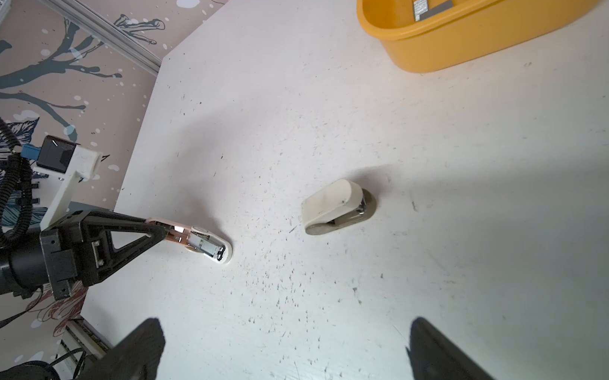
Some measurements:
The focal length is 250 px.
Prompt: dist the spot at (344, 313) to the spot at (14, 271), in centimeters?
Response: 31.2 cm

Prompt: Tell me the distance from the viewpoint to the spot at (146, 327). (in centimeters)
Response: 8.2 cm

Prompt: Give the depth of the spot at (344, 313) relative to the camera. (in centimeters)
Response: 21.6 cm

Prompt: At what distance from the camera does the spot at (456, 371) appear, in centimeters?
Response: 7.3 cm

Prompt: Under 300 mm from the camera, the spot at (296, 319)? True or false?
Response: true

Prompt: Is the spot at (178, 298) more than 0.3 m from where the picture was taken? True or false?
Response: true

